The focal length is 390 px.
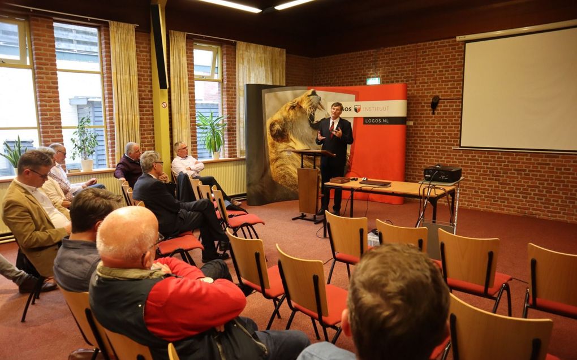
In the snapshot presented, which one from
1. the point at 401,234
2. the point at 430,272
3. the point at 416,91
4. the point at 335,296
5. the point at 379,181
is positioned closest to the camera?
the point at 430,272

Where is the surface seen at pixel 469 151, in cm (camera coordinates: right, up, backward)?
(334, 52, -712)

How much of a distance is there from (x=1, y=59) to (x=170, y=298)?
574 centimetres

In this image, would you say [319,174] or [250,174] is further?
[250,174]

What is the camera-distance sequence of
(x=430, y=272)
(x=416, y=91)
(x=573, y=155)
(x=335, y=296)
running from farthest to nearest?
1. (x=416, y=91)
2. (x=573, y=155)
3. (x=335, y=296)
4. (x=430, y=272)

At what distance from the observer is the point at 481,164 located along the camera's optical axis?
23.0 feet

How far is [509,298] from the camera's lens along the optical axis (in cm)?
275

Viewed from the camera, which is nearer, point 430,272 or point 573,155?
point 430,272

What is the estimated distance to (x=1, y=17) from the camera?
533cm

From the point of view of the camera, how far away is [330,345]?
1170 mm

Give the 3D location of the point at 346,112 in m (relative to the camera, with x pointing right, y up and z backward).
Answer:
(1.18, 1.37, -7.86)

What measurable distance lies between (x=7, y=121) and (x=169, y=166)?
2432 mm

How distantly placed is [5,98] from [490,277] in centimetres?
639

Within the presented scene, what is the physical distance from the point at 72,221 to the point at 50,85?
458 centimetres

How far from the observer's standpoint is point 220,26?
300 inches

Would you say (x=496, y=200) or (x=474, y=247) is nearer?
(x=474, y=247)

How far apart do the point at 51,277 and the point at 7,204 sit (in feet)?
2.30

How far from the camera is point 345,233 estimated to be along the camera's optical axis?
3.25 meters

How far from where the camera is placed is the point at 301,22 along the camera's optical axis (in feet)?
28.3

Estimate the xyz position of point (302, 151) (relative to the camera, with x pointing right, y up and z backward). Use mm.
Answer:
(222, 462, -6168)

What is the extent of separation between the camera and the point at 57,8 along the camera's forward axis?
5.68 meters

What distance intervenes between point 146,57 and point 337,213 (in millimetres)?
4259

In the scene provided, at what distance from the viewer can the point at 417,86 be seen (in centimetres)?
768
